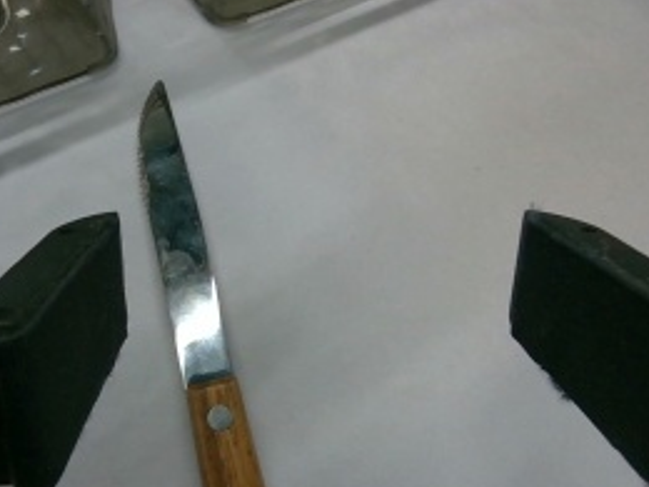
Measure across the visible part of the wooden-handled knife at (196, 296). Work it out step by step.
Physical span ≈ 1.5 cm
Edge pixels: (167, 303), (218, 291)
Apparent span = √((218 − 167)² + (303 − 291)²) = 52 px
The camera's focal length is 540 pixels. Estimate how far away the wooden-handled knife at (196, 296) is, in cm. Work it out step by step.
Depth = focal length × physical span ÷ apparent span = 540 × 1.5 ÷ 52 = 15.6 cm
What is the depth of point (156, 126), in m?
0.184
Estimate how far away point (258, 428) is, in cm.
14.2
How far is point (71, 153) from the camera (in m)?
0.176
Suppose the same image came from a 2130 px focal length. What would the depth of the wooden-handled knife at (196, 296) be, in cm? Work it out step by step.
Depth = focal length × physical span ÷ apparent span = 2130 × 1.5 ÷ 52 = 61.4 cm
